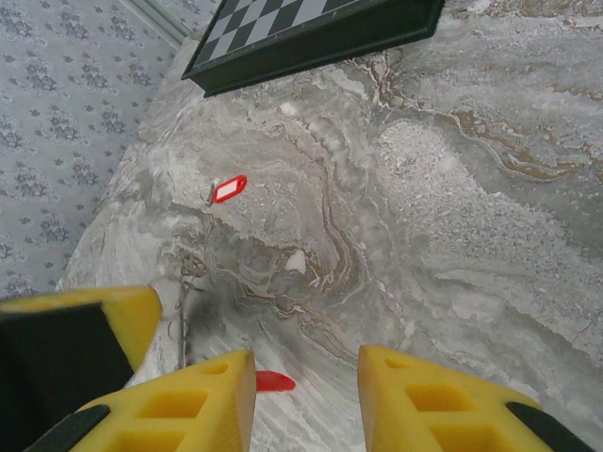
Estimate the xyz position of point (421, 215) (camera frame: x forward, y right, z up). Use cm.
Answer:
(23.0, 7.4, 0.7)

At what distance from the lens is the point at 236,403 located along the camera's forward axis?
0.239 ft

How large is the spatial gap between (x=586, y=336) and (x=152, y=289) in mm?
199

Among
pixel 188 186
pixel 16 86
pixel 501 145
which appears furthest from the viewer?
pixel 16 86

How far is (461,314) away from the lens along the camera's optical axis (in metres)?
0.191

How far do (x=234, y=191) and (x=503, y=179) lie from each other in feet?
0.820

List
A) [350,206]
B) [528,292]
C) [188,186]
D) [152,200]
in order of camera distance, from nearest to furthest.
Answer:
[528,292] < [350,206] < [188,186] < [152,200]

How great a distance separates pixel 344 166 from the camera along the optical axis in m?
0.292

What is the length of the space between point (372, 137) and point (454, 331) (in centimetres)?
15.8

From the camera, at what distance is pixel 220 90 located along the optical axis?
503 millimetres

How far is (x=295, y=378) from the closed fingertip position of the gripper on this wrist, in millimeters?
159

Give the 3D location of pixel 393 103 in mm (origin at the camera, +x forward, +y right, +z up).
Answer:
(286, 71, 96)

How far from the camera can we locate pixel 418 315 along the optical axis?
0.671 feet

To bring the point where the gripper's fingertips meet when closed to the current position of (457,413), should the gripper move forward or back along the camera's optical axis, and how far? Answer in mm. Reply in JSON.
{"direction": "back", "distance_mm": 33}

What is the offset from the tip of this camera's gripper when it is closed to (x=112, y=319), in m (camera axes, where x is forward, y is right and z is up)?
(0.060, -0.081, -0.004)

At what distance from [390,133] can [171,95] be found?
1.636 feet

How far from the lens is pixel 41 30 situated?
24.62 inches

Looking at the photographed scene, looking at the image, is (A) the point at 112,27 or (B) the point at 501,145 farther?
(A) the point at 112,27

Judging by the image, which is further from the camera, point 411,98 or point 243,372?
point 411,98

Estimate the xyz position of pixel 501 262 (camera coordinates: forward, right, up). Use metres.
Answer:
(0.188, 0.102, -0.018)

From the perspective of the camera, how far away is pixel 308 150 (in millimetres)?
330

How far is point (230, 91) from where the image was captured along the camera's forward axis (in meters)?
0.490

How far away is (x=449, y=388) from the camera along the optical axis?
70 mm

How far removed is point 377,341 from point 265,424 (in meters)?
0.095

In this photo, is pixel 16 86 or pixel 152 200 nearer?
pixel 152 200

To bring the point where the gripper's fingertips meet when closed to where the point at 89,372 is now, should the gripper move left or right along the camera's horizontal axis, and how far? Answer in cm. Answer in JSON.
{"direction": "left", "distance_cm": 8.6}

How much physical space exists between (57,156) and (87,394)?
648 millimetres
